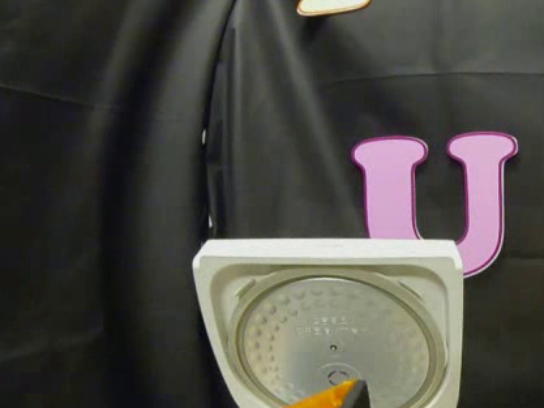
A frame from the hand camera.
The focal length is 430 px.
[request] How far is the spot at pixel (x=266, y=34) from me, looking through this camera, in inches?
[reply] 32.8 in
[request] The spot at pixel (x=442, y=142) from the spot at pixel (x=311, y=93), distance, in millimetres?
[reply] 287 mm
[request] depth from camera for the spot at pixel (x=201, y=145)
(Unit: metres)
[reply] 0.811 m
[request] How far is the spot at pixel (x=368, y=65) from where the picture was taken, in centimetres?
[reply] 74.7 cm
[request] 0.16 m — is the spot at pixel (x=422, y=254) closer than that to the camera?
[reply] no
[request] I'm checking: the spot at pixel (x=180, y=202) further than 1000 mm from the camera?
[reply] no
